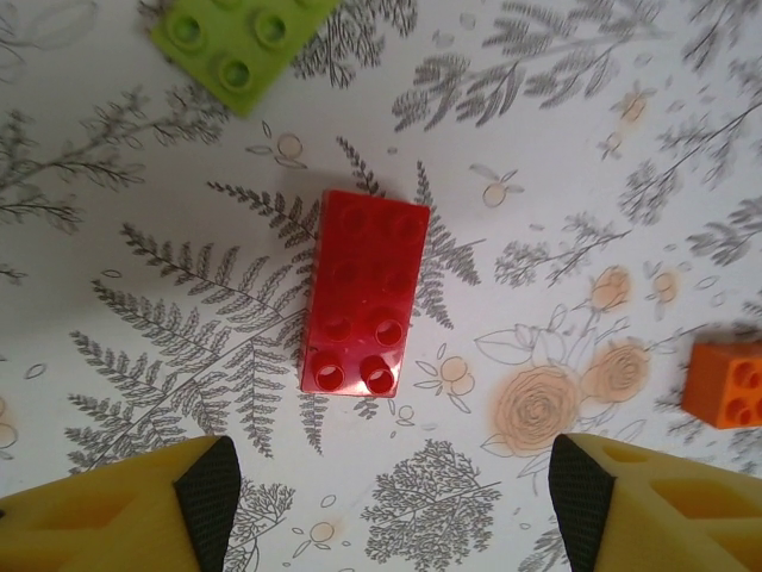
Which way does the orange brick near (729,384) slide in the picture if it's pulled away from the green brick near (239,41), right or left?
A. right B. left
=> A
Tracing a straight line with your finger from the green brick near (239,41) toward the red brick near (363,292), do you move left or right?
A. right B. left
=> A
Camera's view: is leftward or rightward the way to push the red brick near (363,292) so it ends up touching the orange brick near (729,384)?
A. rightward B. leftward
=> A
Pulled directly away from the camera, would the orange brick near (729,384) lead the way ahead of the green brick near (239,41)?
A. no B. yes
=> B
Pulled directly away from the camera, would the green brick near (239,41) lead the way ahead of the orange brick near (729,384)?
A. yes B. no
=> B
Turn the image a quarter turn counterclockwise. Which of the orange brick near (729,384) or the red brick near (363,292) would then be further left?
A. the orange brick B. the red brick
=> B
